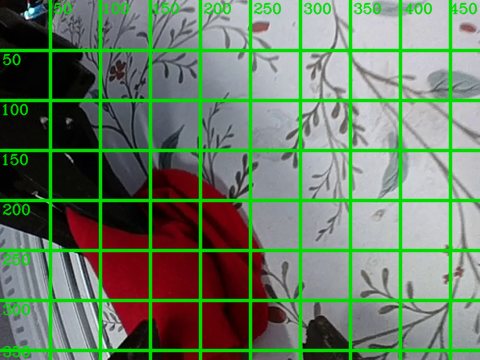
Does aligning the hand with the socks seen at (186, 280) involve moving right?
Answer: no
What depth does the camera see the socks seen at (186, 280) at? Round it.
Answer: 10 cm
